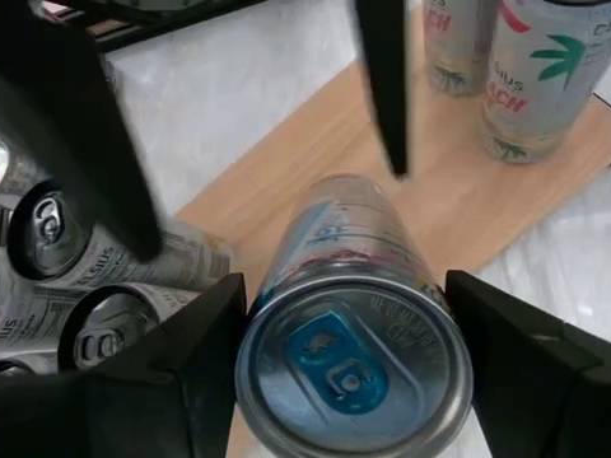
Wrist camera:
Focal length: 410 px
the spot at pixel (91, 140) or the spot at pixel (558, 419) in front:
the spot at pixel (558, 419)
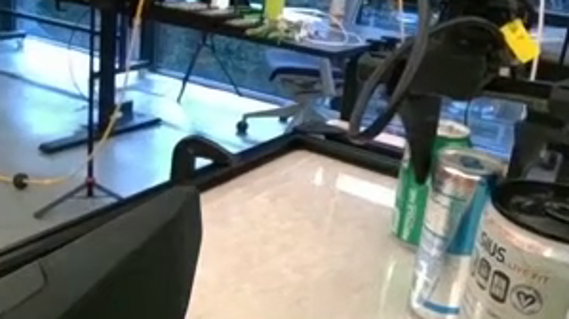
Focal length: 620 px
the spot at pixel (172, 130) or the spot at pixel (183, 262) in front:
the spot at pixel (183, 262)
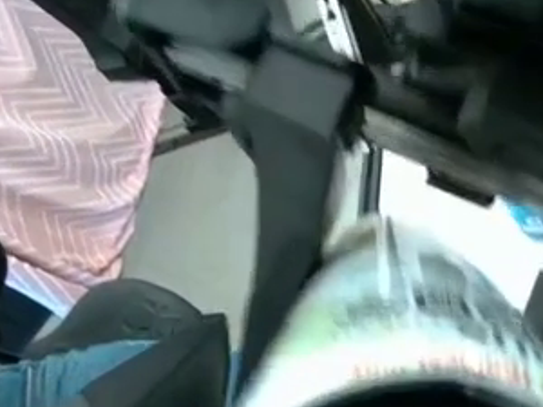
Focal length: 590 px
the spot at pixel (495, 31) or the spot at pixel (69, 221) in front:
the spot at pixel (495, 31)
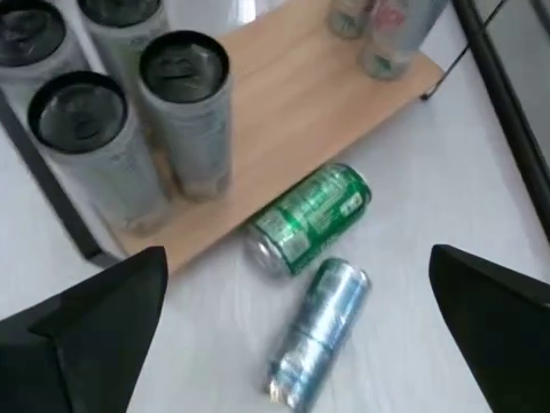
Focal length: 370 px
the spot at pixel (501, 103) or the spot at pixel (115, 341) in front:
the spot at pixel (115, 341)
